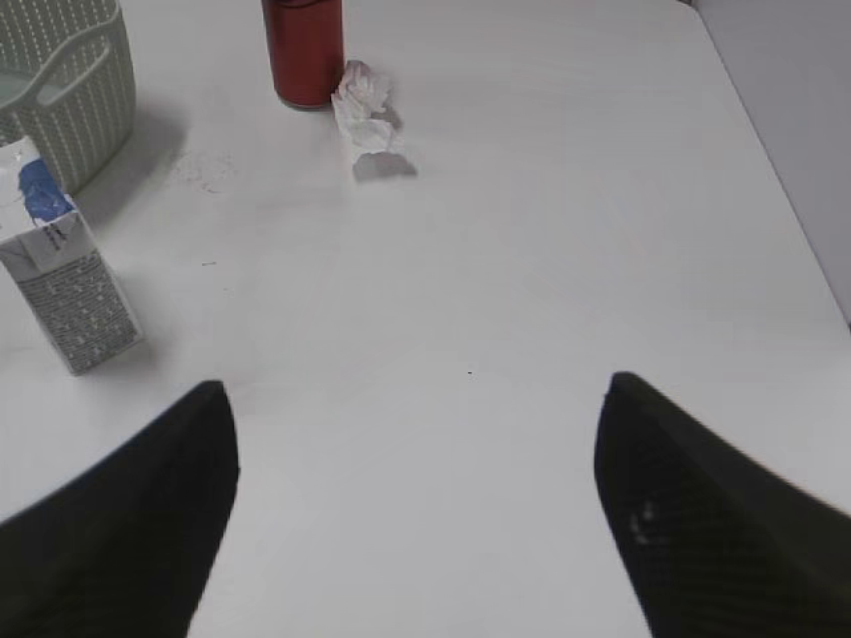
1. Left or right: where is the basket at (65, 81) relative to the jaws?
Left.
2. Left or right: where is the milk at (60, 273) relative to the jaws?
Left.
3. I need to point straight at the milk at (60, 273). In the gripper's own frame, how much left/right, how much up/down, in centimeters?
Left by 16.0cm; down by 4.1cm.
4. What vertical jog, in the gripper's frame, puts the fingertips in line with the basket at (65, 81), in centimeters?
Up by 2.8cm.
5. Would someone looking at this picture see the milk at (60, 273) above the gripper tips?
Yes.
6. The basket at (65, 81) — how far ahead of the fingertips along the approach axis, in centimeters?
30.1cm.
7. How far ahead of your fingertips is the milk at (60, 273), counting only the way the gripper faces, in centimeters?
18.0cm.
